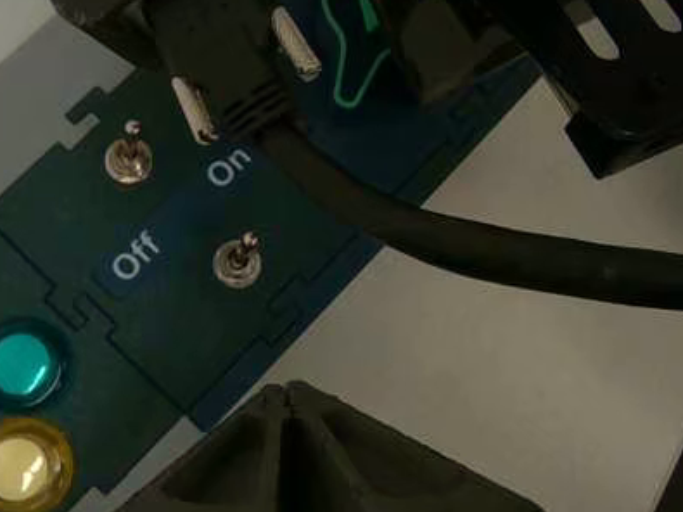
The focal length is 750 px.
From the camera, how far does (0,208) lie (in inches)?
9.78

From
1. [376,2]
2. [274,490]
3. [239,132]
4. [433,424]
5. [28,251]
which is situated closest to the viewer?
[274,490]

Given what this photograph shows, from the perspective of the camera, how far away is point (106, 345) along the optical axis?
246 mm

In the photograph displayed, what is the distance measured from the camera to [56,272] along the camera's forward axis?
9.75 inches

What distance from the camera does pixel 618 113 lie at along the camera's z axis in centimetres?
15.6

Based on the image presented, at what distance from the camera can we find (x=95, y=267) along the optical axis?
9.87 inches

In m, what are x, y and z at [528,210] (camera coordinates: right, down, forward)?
(0.088, -0.022, 0.377)

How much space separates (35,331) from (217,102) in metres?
0.15

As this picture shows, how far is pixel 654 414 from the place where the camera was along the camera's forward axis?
14.60 inches

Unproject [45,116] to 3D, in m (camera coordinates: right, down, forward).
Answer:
(-0.106, -0.050, 0.258)

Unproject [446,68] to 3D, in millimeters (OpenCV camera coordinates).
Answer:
(27, -50, 208)

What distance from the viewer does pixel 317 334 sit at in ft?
1.13

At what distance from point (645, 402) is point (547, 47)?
0.852 ft

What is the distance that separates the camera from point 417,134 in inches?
11.12

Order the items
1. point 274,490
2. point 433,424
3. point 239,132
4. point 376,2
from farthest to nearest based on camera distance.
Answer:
point 433,424, point 376,2, point 239,132, point 274,490

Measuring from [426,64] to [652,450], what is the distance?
0.24 meters

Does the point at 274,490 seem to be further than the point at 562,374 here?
No

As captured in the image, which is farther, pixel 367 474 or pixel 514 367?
pixel 514 367

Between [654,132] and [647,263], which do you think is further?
[654,132]

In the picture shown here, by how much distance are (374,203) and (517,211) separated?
0.28 m

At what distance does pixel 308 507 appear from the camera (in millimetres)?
121

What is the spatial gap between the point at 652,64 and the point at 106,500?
0.20 meters

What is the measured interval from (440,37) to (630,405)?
23.4cm
